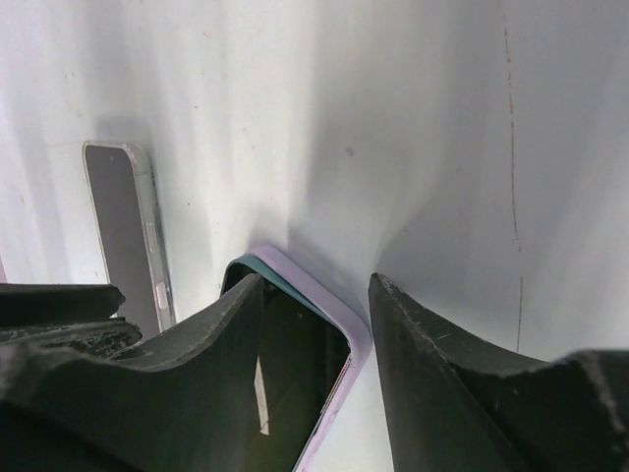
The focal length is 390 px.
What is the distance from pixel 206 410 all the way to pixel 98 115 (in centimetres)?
25.8

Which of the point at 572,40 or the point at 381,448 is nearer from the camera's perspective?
the point at 572,40

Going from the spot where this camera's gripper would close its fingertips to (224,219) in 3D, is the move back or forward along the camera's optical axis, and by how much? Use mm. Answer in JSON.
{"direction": "forward", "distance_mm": 54}

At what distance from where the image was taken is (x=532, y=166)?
0.359ft

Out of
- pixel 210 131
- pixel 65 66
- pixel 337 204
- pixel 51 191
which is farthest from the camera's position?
pixel 51 191

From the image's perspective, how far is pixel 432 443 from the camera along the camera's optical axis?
2.78 inches

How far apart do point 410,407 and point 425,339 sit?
0.016 meters

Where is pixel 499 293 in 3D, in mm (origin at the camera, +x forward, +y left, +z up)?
(123, -60, -21)

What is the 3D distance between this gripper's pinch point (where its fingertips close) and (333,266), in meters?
0.017

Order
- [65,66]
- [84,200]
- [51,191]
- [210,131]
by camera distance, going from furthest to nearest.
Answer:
[51,191]
[84,200]
[65,66]
[210,131]

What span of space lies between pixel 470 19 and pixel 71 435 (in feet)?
0.428

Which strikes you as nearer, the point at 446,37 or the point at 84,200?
the point at 446,37

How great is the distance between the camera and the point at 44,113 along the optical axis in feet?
1.066

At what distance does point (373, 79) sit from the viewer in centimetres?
13.4

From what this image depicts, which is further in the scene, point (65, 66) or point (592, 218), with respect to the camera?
point (65, 66)

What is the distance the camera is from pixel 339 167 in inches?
5.94

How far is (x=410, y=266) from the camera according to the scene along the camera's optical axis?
14.1 cm

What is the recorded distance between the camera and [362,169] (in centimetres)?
14.4

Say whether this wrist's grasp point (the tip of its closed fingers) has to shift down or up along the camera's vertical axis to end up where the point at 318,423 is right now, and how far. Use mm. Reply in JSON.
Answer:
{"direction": "down", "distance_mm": 74}

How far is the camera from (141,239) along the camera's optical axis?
243mm

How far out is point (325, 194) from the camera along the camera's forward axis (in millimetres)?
158

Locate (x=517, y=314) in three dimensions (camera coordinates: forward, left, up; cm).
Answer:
(12.1, -6.4, -2.7)

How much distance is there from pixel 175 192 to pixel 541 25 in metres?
0.193

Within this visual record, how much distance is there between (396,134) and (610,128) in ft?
0.198

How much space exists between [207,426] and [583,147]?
114mm

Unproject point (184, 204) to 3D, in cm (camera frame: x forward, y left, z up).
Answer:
(22.3, 7.8, 1.5)

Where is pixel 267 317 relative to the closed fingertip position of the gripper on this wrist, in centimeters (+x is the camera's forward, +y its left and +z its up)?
(2.8, 2.2, -2.4)
